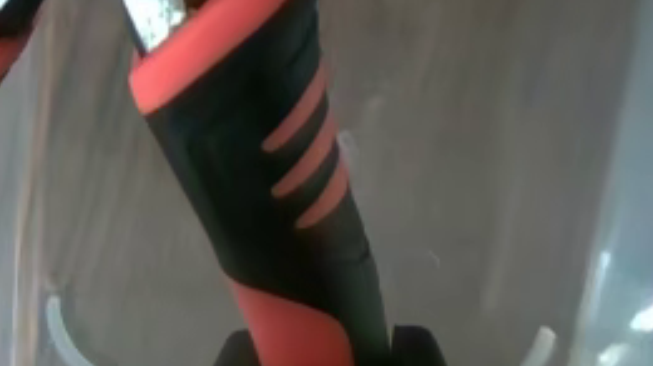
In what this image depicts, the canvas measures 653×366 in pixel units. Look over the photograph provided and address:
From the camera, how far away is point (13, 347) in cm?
23.3

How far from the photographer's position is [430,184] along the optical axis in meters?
0.24

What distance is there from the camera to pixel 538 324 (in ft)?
0.84

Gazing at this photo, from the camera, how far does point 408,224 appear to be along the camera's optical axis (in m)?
0.24

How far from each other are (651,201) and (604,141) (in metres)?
0.03

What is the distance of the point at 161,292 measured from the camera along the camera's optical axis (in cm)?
23.5

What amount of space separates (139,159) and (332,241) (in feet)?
0.50

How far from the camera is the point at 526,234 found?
0.812ft

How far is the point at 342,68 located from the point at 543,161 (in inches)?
2.63

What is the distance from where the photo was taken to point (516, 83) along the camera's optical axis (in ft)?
0.77

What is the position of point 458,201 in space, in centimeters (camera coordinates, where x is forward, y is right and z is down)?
(24.1, 3.8, 0.5)

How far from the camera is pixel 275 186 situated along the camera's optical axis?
0.250 ft

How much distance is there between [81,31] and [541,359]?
168 millimetres

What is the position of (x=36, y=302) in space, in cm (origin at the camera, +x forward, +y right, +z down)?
(23.0, -8.1, 3.2)

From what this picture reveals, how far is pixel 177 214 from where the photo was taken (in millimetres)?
229

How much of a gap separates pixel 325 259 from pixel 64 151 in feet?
0.52

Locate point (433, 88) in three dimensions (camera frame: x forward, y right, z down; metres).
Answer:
(0.230, 0.030, -0.027)

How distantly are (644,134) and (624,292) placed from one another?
1.97 inches
